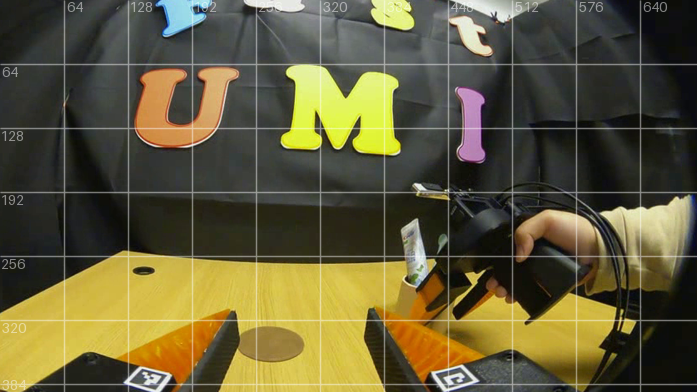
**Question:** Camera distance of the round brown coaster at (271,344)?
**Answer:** 28 centimetres.

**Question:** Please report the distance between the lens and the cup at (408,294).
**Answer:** 35 centimetres.

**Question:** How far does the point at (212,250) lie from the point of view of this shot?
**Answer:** 59 centimetres.

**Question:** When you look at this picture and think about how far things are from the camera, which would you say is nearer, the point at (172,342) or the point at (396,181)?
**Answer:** The point at (172,342).

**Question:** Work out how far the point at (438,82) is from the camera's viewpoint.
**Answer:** 81 centimetres.

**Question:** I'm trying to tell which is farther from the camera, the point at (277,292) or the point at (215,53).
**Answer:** The point at (215,53).

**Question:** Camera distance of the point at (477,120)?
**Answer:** 82 centimetres.

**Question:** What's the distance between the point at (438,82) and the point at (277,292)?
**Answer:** 86 centimetres.

